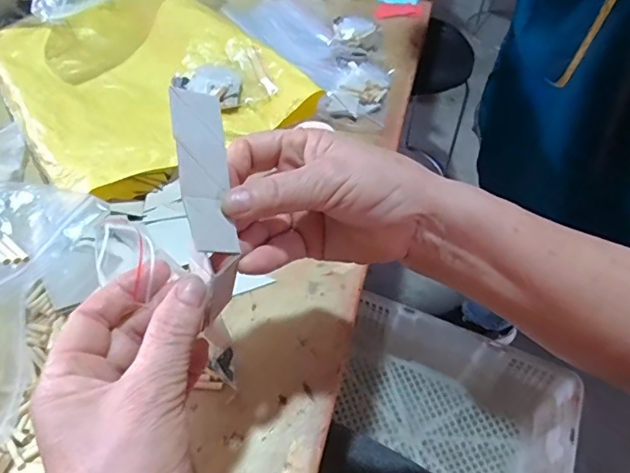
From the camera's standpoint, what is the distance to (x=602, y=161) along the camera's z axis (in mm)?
614

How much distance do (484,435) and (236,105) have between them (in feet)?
2.731

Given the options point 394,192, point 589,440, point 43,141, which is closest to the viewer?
point 394,192

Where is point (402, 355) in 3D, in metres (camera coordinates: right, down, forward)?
(0.189, 0.257, 1.093)

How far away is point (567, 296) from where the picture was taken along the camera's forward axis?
300 mm

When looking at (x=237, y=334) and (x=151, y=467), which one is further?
(x=237, y=334)

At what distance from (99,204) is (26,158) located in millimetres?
189

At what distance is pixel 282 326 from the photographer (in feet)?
1.299

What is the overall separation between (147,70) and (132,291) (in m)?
0.412

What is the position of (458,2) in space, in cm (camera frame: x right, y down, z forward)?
(60.6, -99.1, 211.5)

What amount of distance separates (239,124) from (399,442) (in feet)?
2.455

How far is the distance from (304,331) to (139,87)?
0.354m

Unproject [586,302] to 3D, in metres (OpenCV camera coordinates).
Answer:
(0.161, 0.039, 0.304)

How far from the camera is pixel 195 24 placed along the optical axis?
600mm

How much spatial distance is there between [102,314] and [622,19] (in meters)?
0.543

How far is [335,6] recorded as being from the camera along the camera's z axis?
73.7 centimetres

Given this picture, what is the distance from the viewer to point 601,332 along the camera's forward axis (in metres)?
0.313

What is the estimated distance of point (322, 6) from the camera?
722 millimetres

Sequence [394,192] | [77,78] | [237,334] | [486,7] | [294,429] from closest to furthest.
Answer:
[394,192] → [294,429] → [237,334] → [77,78] → [486,7]

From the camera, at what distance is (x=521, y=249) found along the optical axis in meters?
0.290

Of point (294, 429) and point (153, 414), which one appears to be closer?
point (153, 414)

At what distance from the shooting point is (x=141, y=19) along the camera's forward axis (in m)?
0.616

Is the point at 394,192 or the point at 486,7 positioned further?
the point at 486,7
